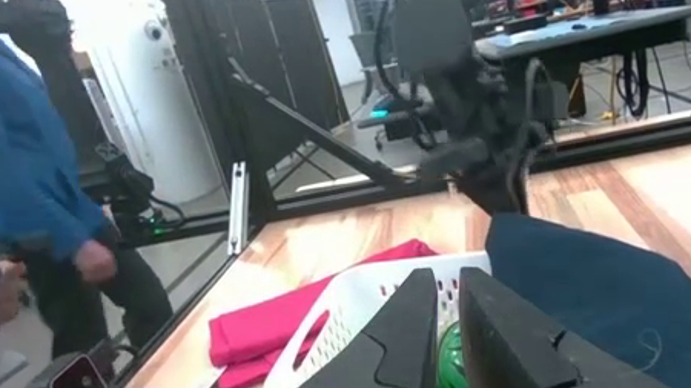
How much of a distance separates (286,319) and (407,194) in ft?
1.166

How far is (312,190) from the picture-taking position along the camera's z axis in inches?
33.85

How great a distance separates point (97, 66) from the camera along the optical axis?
3.403 meters

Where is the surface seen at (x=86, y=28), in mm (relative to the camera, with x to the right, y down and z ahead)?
(-1652, -1067, 3395)

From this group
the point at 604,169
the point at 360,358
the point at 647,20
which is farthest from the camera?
the point at 647,20

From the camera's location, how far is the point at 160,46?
141.59 inches

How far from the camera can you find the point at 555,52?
3.622ft

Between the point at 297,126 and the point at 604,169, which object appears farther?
the point at 297,126

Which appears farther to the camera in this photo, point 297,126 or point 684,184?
point 297,126

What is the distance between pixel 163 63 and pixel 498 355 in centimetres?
385.5

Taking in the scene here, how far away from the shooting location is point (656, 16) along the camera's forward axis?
3.445ft

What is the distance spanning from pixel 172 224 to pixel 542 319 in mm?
871

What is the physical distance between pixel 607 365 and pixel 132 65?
12.618 ft

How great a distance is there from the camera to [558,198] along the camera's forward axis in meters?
0.609

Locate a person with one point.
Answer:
[13, 152]

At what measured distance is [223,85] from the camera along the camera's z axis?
30.10 inches

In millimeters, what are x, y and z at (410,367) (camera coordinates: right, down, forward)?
(8, 22, 63)

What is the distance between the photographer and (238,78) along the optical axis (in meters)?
0.767
